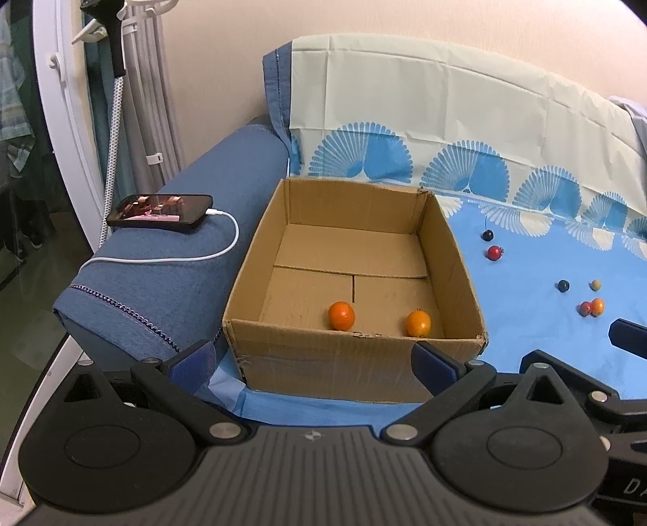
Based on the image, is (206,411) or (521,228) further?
(521,228)

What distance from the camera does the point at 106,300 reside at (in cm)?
26.4

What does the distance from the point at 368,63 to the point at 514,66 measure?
0.410m

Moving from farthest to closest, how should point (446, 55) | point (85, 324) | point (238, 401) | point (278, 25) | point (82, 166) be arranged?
point (82, 166), point (278, 25), point (446, 55), point (238, 401), point (85, 324)

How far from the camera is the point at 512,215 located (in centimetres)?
68.5

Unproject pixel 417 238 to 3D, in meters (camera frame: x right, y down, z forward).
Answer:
(0.201, -0.062, 0.566)

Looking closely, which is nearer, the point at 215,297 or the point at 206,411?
the point at 206,411

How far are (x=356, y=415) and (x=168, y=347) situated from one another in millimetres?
235

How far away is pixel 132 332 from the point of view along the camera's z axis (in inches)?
10.06

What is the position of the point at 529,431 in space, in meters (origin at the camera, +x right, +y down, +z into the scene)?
(0.050, 0.038, 0.050)

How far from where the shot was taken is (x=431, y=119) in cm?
65.4

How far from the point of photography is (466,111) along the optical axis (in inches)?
24.60

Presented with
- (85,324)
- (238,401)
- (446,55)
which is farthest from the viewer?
(446,55)

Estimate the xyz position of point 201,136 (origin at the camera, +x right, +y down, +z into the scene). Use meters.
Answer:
(-0.415, -0.487, 0.968)

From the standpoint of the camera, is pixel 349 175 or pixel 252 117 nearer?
pixel 349 175

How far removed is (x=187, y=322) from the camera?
1.029 ft

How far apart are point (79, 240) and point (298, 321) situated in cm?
103.7

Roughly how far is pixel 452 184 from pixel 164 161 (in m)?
0.923

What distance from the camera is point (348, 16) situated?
63.8 centimetres

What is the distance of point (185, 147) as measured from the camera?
39.44 inches

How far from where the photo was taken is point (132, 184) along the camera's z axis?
0.763m

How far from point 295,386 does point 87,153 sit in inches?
39.85

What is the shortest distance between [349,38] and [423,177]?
16.46 inches
